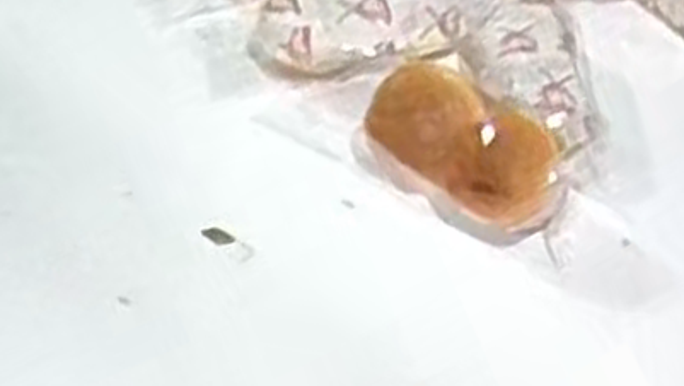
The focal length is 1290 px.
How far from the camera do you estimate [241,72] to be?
3.023 feet

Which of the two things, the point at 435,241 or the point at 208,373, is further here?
the point at 435,241

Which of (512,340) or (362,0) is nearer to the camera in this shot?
(512,340)

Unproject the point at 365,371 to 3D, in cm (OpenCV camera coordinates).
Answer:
(1.4, 10.1, 72.9)

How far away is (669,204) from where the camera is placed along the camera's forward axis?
32.53 inches

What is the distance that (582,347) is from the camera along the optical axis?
0.73 metres

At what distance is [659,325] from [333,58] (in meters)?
0.30

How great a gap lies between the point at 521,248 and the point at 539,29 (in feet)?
0.58

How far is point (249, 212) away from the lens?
0.81 meters

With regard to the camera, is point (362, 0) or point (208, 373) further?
point (362, 0)

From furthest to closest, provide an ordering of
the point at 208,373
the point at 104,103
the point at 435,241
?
the point at 104,103 → the point at 435,241 → the point at 208,373

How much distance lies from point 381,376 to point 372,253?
0.10m

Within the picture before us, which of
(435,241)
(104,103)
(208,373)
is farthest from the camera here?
(104,103)

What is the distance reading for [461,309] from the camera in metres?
0.76

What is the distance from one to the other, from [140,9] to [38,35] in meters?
0.07

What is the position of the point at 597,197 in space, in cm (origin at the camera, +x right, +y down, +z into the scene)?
(16.7, 0.3, 83.3)

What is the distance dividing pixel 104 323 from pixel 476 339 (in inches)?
8.33

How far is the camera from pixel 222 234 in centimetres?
80.1

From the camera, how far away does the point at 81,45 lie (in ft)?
3.10

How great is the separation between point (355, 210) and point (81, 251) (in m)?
0.17

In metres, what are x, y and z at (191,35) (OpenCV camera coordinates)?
(-0.106, -0.113, 0.949)

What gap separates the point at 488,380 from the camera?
0.72 meters

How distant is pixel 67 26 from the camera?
964 millimetres
